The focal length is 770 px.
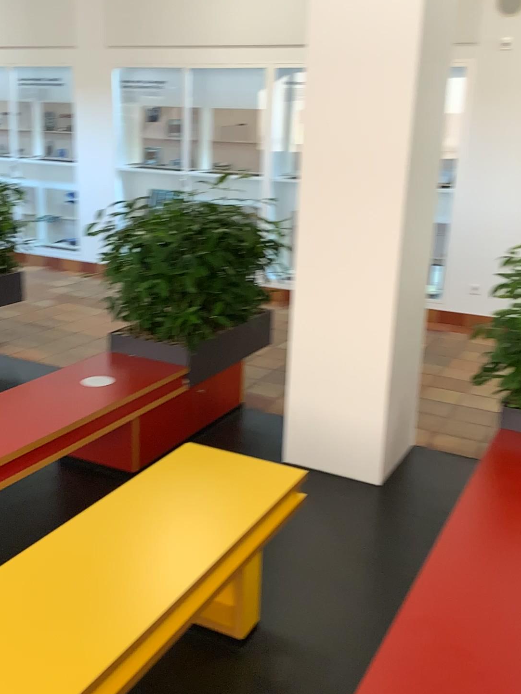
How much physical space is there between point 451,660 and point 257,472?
41.6 inches

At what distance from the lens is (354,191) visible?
11.0 ft

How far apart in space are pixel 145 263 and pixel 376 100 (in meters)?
1.35

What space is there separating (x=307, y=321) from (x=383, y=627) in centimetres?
147

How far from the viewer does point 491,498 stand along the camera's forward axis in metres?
2.60

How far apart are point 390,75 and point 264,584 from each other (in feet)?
6.81

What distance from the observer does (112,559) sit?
7.06 ft

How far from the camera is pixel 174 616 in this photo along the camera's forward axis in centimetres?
208

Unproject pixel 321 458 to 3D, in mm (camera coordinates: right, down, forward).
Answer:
(299, 539, 3750)

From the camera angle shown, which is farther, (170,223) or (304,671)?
(170,223)

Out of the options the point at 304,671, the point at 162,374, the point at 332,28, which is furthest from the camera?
the point at 162,374

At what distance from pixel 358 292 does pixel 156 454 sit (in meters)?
1.28

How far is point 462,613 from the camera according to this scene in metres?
1.98

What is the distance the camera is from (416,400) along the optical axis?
4834 millimetres

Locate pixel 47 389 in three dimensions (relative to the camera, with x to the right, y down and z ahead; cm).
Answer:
(-96, 19, 346)

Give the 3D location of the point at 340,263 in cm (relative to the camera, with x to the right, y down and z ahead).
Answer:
(36, -38, 345)

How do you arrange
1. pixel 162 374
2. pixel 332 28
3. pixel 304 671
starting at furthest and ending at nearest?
pixel 162 374 → pixel 332 28 → pixel 304 671

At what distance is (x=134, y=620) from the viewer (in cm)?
192

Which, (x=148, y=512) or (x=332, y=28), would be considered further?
(x=332, y=28)

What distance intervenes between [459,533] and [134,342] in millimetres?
2164

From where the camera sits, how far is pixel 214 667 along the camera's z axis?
7.85 feet

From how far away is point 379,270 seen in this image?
3.37 metres
